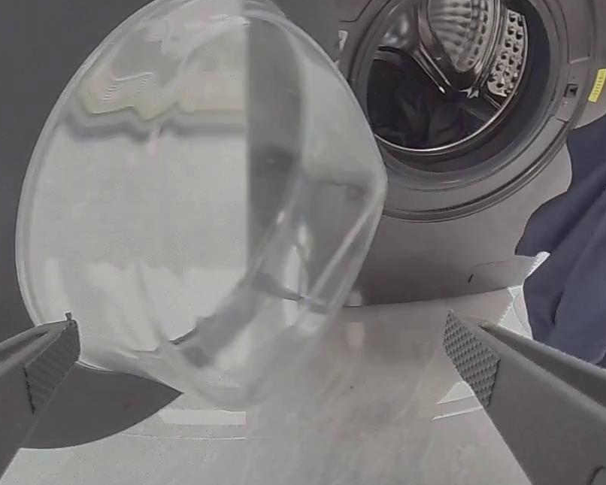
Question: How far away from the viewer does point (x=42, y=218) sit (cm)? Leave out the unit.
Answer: 16.2

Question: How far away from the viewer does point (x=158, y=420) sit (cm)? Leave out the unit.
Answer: 60.1

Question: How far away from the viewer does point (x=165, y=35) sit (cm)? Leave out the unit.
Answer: 17.4

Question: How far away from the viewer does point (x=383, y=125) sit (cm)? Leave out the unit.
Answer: 69.1

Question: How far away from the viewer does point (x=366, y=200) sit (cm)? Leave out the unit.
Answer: 35.1

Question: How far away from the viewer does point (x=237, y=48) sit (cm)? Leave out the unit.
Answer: 21.8

